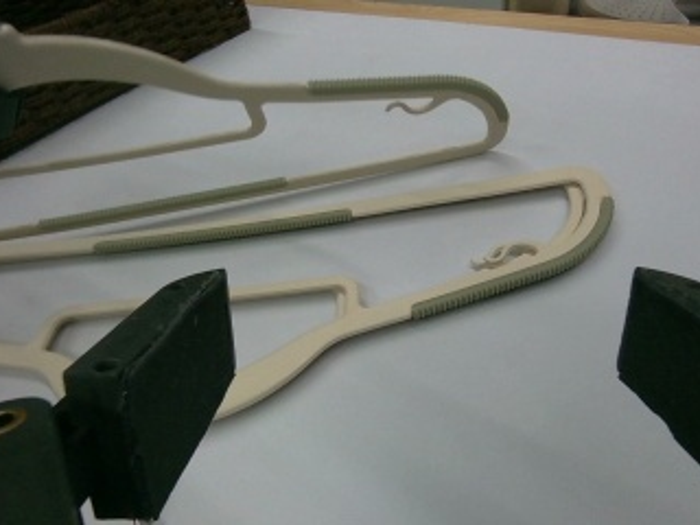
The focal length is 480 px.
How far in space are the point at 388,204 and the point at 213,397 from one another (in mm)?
189

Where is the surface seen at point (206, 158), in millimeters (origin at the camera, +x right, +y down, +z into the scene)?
(-100, -73, 341)

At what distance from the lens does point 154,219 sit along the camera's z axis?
299 mm

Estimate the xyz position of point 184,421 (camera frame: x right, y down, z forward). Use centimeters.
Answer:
(-2.6, 2.5, 7.8)

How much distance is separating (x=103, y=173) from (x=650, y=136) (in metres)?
0.36

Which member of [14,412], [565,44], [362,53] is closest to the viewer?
[14,412]

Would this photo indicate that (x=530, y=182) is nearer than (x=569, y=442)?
No

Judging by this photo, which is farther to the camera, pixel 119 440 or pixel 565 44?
pixel 565 44

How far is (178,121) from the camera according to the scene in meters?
0.39

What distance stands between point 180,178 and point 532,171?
0.745ft

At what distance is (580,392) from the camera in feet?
0.56

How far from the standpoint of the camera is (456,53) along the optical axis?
15.60 inches

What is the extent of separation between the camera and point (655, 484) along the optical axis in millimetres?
144

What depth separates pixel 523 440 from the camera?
16.2 centimetres

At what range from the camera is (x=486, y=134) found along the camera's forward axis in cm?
30.2

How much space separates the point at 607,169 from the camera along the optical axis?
0.841 feet

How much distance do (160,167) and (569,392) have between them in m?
0.30

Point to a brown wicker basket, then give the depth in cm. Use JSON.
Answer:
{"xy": [86, 22], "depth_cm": 40.1}
